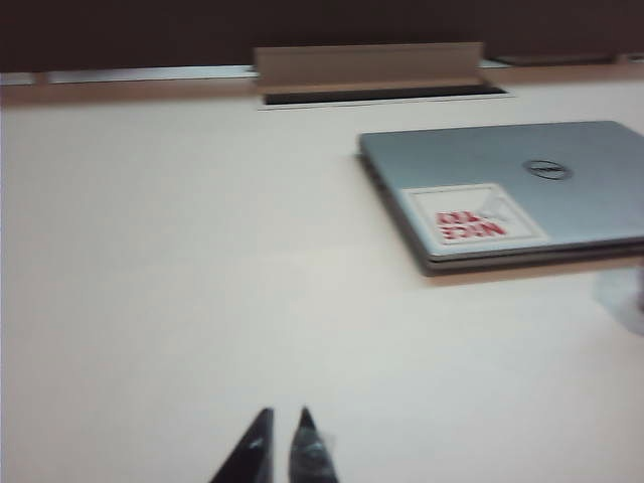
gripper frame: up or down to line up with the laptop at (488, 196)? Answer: down
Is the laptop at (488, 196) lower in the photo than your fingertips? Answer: no
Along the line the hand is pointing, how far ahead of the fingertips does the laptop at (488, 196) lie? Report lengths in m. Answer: 0.30
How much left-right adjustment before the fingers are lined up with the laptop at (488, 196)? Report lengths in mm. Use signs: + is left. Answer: -144
